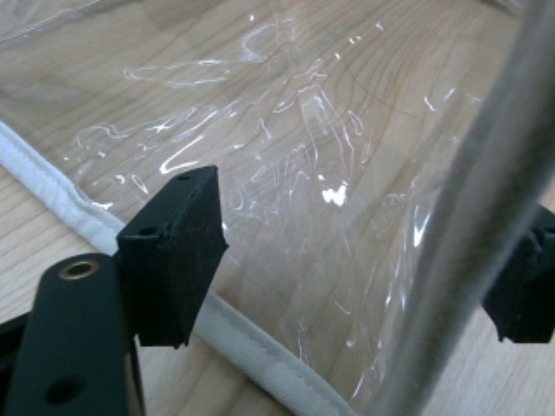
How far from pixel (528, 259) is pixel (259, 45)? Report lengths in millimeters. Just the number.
147
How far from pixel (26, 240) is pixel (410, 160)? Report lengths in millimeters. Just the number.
134
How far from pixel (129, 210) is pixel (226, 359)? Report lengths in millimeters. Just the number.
56
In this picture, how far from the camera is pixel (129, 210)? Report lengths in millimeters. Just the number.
124
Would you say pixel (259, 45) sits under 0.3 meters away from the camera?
yes
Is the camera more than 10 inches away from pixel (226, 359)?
no
